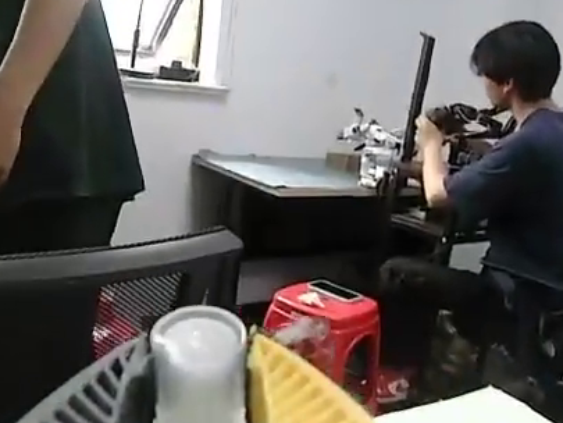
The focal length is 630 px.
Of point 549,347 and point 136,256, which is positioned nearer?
point 136,256

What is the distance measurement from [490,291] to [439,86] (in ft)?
5.302

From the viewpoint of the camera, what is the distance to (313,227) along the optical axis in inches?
98.16

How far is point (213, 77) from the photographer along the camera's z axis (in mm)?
2489

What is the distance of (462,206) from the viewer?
181.0 cm

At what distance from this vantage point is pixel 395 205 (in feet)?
7.298

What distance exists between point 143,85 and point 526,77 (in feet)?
4.255

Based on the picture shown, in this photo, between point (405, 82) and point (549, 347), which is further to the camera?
point (405, 82)

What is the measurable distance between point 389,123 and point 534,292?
4.845 ft

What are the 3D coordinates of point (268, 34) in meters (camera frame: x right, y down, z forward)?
(-0.053, -0.726, 2.602)

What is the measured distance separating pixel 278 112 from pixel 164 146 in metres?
0.556

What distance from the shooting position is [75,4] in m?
0.806

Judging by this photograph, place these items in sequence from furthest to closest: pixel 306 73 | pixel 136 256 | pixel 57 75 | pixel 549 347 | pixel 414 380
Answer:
pixel 306 73
pixel 414 380
pixel 549 347
pixel 57 75
pixel 136 256

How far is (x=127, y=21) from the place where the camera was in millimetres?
2334

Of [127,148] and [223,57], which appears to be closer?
[127,148]

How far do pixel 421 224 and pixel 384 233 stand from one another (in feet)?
0.582

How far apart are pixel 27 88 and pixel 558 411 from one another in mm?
1618

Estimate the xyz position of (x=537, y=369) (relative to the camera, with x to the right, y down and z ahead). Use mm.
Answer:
(693, 431, 1780)

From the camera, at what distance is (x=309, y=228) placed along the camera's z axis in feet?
8.163

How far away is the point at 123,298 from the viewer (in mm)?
480

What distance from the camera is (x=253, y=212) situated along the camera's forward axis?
2.330m

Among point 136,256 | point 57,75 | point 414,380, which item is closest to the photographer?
point 136,256

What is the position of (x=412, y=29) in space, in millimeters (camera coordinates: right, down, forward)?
(606, -848, 3043)
